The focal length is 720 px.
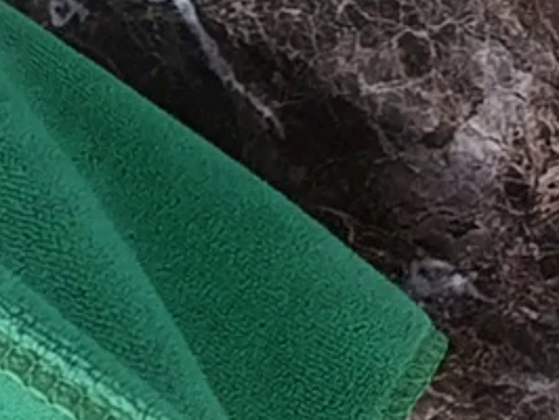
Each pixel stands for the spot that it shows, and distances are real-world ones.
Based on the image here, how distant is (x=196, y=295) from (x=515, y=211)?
8.2 cm

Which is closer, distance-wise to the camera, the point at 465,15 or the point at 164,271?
the point at 164,271

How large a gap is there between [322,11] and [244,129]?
0.03 meters

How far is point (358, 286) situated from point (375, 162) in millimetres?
48

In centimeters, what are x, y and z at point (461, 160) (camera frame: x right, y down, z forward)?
(4.3, -1.2, 16.7)

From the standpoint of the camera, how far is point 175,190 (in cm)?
13.5

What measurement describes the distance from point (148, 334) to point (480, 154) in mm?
94

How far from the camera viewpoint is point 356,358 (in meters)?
0.12

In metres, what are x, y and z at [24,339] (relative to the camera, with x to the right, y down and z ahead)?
(-0.037, 0.019, 0.099)

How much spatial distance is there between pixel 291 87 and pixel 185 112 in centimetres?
2.6

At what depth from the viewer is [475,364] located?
0.17 m

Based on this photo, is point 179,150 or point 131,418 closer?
point 131,418

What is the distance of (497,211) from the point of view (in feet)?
0.55

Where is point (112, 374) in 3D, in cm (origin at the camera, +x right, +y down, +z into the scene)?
(-2.4, 2.4, 9.9)

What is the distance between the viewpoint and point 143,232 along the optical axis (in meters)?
0.13

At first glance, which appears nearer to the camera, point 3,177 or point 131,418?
point 131,418

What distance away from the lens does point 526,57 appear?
0.540 feet

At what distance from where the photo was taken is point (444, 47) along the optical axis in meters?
0.17

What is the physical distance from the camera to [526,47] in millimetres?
165

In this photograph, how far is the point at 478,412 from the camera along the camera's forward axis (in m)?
0.17

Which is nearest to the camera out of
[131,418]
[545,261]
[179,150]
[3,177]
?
[131,418]

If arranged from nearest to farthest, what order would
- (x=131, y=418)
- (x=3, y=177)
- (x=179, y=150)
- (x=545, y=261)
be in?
(x=131, y=418)
(x=3, y=177)
(x=179, y=150)
(x=545, y=261)

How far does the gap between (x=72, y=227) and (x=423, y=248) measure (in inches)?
3.35
